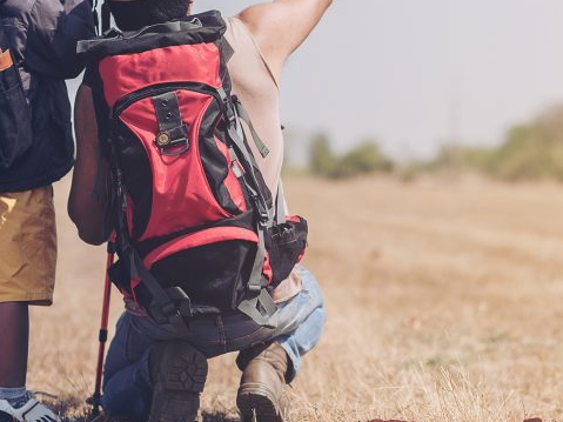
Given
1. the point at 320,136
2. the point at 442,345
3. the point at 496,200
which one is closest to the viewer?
the point at 442,345

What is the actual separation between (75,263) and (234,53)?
398 inches

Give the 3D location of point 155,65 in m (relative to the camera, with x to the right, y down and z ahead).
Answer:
(-0.47, -0.54, 3.72)

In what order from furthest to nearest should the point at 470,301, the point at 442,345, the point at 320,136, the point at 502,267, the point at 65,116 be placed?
the point at 320,136 > the point at 502,267 > the point at 470,301 > the point at 442,345 > the point at 65,116

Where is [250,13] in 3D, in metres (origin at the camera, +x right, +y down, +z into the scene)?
(-0.12, -0.81, 4.04)

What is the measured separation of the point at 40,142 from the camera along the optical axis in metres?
4.38

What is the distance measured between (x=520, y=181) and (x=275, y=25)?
56398 mm

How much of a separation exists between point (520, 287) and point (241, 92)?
7062 millimetres

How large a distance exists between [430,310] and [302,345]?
14.3ft

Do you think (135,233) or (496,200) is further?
(496,200)

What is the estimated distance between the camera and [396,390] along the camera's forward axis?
4.78 metres

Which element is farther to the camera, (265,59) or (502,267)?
(502,267)

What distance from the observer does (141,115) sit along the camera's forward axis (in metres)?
3.71

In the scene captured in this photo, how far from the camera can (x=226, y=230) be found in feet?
12.3

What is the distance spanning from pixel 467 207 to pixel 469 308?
23111 mm

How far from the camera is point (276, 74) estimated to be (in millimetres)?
4066

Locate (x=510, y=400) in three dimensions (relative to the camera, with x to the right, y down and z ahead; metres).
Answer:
(1.12, 0.93, 4.87)

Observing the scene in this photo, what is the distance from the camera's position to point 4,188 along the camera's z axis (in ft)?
14.5

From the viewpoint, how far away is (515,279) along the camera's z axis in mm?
11159

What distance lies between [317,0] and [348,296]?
5717 mm

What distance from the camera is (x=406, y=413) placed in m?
4.33

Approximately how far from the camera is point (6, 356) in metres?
4.52

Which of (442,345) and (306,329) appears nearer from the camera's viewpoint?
(306,329)
